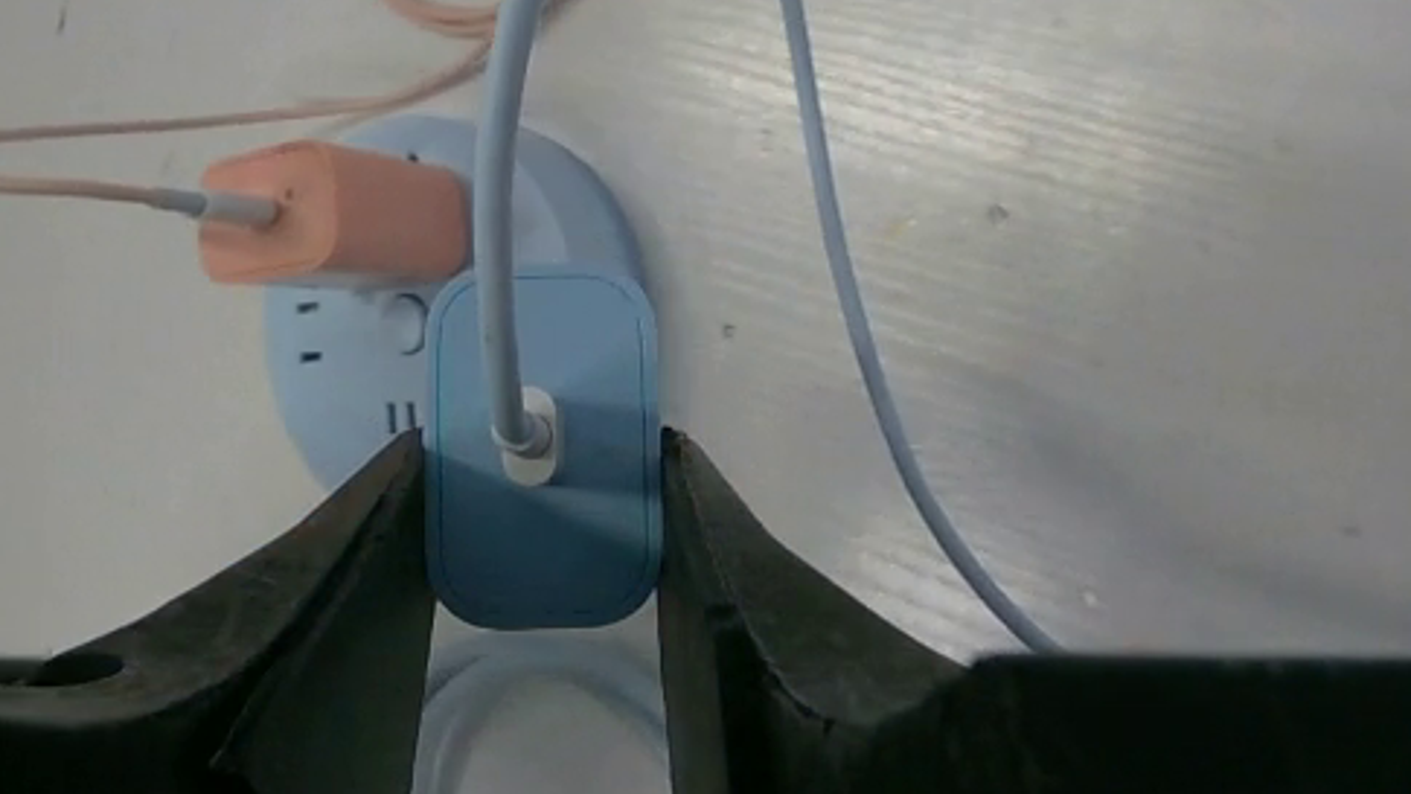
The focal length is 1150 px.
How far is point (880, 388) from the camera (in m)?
0.24
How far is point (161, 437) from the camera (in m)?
0.37
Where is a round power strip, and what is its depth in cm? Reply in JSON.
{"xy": [347, 365], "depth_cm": 28.3}
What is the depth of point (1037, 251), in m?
0.22
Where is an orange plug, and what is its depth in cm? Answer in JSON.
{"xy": [368, 213], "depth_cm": 23.1}
